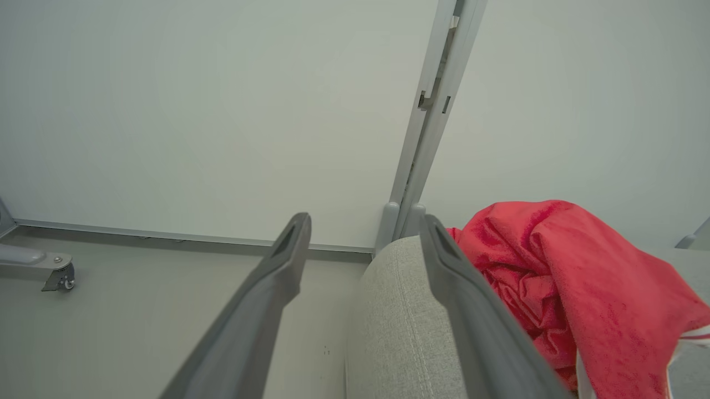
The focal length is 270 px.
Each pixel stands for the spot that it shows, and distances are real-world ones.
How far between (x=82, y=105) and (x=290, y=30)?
459 mm

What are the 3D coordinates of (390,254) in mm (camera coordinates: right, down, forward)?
(52, 52, 411)

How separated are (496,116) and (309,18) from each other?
0.419 m

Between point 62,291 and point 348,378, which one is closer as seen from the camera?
point 348,378

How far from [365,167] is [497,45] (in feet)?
1.136

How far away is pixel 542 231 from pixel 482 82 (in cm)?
41.1

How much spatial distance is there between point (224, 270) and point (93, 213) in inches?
14.16

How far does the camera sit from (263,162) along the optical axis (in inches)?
24.24

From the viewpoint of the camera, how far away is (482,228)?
32.4cm

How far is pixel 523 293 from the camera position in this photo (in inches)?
9.81

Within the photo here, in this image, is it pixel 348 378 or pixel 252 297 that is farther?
pixel 348 378

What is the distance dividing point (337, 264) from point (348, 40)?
57.2 centimetres

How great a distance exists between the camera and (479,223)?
1.091 feet

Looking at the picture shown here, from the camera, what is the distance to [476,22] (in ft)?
1.586

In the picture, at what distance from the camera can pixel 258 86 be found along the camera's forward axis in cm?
52.6

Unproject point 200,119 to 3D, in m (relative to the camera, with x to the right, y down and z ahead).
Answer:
(-0.323, -0.206, 0.556)

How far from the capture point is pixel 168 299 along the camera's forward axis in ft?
2.118

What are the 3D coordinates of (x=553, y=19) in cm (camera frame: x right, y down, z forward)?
(36.2, -36.9, 47.8)

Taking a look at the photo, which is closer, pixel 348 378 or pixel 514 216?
pixel 514 216

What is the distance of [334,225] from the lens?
72.4 cm

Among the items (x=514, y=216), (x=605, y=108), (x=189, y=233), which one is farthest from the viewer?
(x=189, y=233)

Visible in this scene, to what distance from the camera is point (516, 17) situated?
1.569 ft

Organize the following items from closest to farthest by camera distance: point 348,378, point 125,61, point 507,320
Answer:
1. point 507,320
2. point 348,378
3. point 125,61
